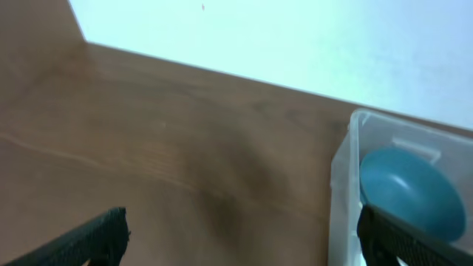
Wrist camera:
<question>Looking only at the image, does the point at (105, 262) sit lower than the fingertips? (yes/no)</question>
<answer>Yes.</answer>
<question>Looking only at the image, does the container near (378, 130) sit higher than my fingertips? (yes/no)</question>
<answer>Yes.</answer>
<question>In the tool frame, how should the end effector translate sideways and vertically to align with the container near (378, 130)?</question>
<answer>To line the gripper up with the container near (378, 130) in its own frame, it should move 26.4 centimeters right and 12.0 centimeters down.</answer>
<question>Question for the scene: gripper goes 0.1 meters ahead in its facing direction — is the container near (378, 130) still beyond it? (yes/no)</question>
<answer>Yes</answer>
